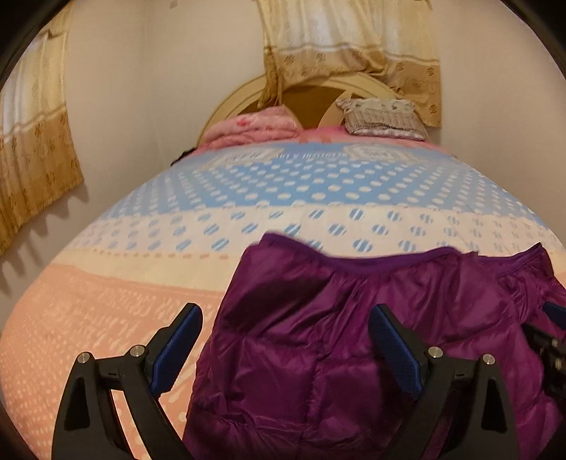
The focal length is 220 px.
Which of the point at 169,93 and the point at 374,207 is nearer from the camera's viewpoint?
the point at 374,207

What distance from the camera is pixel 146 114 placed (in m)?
1.50

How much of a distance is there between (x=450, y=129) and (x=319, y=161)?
1574 millimetres

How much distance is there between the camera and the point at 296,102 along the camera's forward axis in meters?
1.40

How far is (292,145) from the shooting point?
3.260ft

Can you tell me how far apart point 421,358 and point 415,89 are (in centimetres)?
196.7

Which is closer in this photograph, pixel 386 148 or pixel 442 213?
pixel 442 213

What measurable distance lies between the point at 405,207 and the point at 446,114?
66.37 inches

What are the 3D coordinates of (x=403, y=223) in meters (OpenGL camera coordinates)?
(0.217, 0.037, -0.358)

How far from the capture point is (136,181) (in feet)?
5.20

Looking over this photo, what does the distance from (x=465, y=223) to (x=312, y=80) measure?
4.961 feet

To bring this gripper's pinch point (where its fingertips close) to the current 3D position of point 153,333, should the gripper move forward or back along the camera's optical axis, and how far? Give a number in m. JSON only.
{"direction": "forward", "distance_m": 0.080}

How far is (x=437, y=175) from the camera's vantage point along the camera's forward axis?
0.58 m

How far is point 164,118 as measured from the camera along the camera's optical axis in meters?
1.60

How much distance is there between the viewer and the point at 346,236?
338mm

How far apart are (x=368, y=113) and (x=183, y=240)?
56.12 inches

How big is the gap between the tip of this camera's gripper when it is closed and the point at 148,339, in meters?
0.19

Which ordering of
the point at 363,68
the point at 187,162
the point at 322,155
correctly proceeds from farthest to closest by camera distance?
the point at 363,68
the point at 187,162
the point at 322,155

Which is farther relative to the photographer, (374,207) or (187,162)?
(187,162)

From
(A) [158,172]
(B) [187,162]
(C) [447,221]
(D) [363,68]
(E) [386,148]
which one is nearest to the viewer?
(C) [447,221]

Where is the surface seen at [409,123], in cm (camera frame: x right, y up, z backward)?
(86.4, 84.0, -116.2)

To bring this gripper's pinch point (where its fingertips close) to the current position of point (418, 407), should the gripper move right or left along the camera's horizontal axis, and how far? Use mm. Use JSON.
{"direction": "right", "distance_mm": 37}

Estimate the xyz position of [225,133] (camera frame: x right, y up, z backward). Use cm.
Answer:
(-36.2, 66.6, -116.2)

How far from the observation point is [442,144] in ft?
4.45

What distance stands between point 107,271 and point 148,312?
0.18m

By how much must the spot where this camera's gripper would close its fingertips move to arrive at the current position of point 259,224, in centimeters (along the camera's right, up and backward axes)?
(-4.6, 6.9, -25.6)

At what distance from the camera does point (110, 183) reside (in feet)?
4.20
